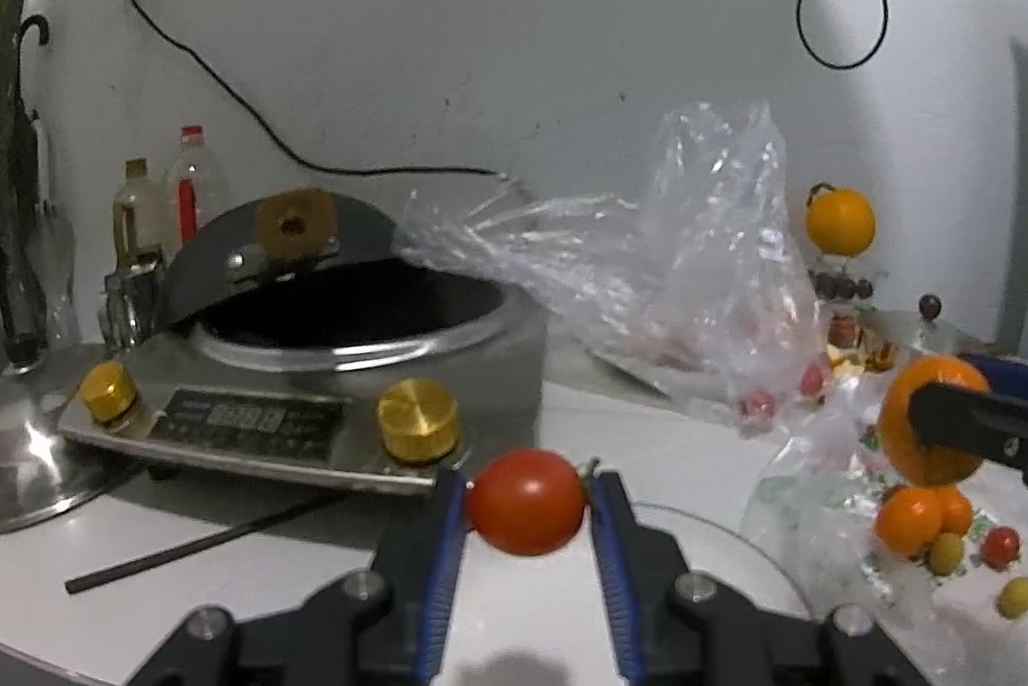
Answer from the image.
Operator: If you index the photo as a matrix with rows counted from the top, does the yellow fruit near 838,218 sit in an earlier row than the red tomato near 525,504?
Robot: yes
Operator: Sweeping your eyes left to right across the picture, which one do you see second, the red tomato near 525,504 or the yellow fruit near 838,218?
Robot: the yellow fruit
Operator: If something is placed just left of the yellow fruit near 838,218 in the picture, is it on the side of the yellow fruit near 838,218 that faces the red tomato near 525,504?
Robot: yes
